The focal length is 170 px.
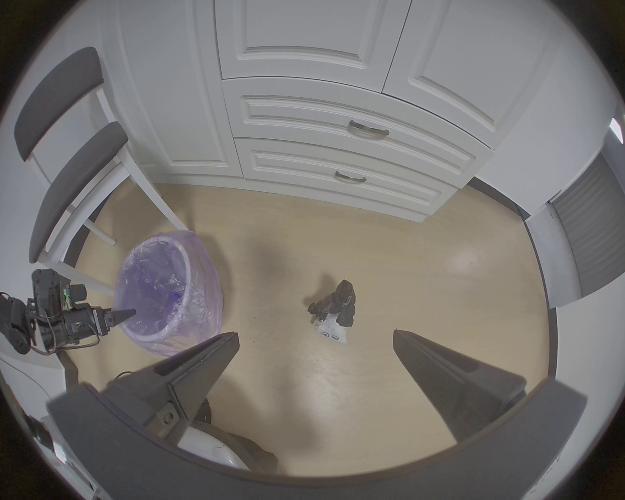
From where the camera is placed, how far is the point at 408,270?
0.603 metres

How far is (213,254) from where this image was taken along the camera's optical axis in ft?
1.814

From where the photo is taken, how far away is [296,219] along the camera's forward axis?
64.8 cm

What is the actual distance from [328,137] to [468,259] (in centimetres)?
85.8

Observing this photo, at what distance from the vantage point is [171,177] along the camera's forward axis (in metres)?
0.627

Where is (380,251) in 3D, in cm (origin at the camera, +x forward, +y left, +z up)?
(62.5, -26.1, -0.3)

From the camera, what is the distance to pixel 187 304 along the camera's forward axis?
0.257 metres

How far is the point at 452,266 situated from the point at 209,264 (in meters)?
0.925

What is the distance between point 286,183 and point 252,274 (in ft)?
1.189

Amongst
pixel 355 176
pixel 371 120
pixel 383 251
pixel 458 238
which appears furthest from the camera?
pixel 458 238

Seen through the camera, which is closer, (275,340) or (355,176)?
(275,340)

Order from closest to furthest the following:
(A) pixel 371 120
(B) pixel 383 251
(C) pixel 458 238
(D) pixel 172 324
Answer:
(D) pixel 172 324 < (A) pixel 371 120 < (B) pixel 383 251 < (C) pixel 458 238

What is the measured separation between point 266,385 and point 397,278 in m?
0.563

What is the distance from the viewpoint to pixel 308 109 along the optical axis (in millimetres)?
353

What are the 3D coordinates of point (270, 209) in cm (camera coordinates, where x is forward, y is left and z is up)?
(65.5, 16.8, 16.4)

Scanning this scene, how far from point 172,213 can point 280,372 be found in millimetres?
574

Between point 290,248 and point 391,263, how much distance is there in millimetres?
385

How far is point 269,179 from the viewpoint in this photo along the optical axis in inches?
23.96

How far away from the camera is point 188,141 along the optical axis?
1.481 ft

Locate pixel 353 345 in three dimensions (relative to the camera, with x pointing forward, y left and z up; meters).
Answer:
(0.475, -0.127, -0.293)

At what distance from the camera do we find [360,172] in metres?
0.520

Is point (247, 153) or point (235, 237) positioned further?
point (235, 237)

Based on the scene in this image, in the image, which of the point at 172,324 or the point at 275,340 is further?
the point at 275,340
